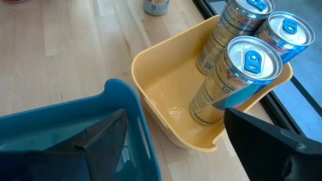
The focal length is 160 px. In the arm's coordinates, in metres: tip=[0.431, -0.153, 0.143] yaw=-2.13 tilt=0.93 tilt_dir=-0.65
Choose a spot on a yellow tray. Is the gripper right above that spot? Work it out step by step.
Yellow tray: at (165, 95)
Where the gripper would land: (156, 157)
Gap right in the image: about 0.014 m
Gap up in the image: about 0.095 m
Image right, in the arm's axes = (cos(yaw), sin(yaw)) = (cos(-2.13), sin(-2.13)) = (-0.531, -0.848)
Image up, in the arm's axes = (-sin(yaw), cos(yaw)) = (0.848, -0.531)
Move = gap right * image right + gap up * image up = 0.014 * (-0.531, -0.848) + 0.095 * (0.848, -0.531) = (0.073, -0.062) m
Goal = tip + move = (0.431, -0.153) + (0.073, -0.062) = (0.504, -0.215) m
Distance to move = sqrt(0.073^2 + (-0.062)^2) = 0.096 m
Lined up (within 0.02 m)? 0.096 >= 0.02, so no
